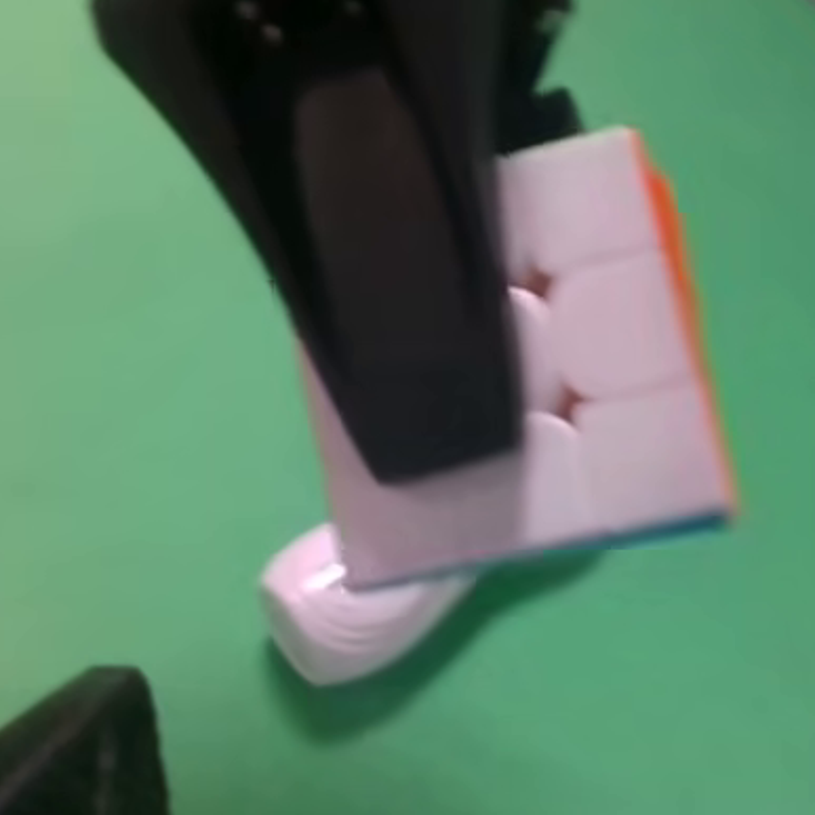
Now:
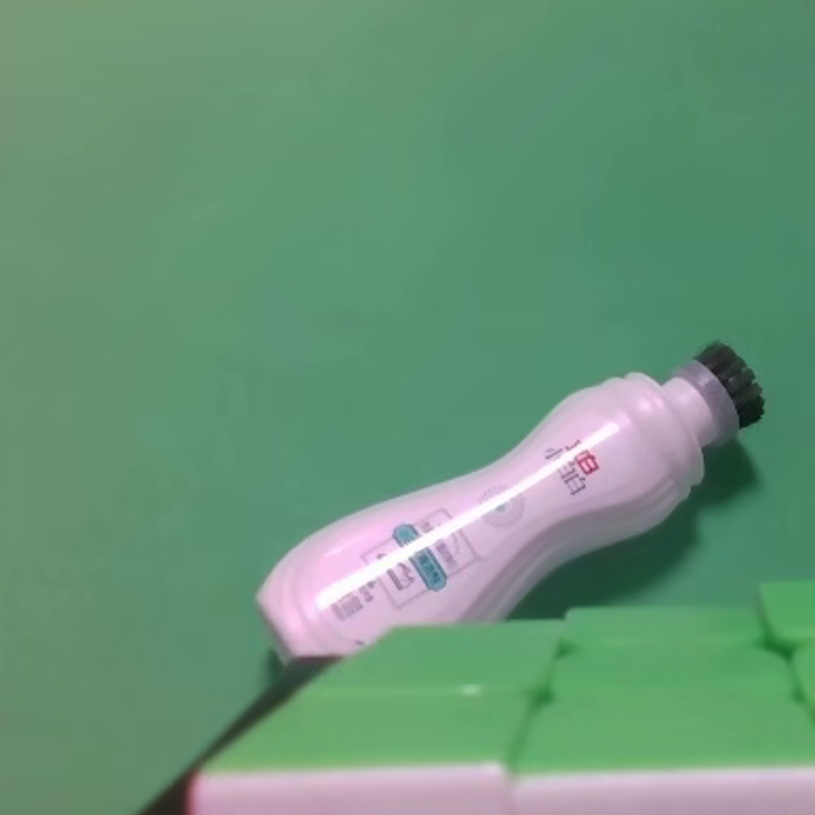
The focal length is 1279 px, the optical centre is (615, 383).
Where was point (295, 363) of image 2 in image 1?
[277, 416]
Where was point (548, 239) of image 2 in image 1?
hidden
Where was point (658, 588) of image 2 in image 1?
[578, 572]
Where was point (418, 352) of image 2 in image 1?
hidden
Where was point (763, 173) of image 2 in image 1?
hidden
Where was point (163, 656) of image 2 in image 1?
[181, 636]
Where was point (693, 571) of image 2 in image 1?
[606, 558]
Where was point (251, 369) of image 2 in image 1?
[241, 422]
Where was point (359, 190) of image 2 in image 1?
hidden
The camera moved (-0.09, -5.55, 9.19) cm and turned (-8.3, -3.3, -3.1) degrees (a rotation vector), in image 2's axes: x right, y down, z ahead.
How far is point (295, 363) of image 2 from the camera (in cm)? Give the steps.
Match in image 1: (277, 416)
Lens distortion: small
With the camera's turn undone = (277, 416) rotated by (8.3, 3.3, 3.1) degrees = (356, 215)
Disparity in y = 215 - 363 = -148 px
Pixels from centre = 215 - 383 = -168 px
Depth = (focal length × move down - pixels from centre × move ahead) / disparity = (1279 × (-5.55) - (-168) × 9.19) / (-148) = (-7098.45 - (-1543.92)) / (-148) = -5554.53 / (-148) = 37.5 cm
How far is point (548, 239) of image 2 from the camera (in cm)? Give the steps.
Match in image 1: hidden, so can't triangulate
Depth by eye ≈ 41.2 cm
